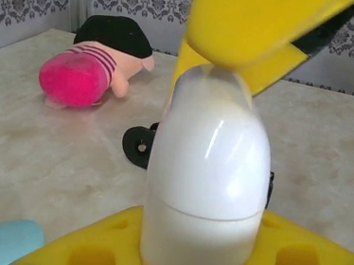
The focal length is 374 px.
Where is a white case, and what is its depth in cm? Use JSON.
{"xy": [209, 195], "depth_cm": 5.7}
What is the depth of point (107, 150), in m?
0.409
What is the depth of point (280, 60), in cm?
15.5
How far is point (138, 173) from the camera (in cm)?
37.8
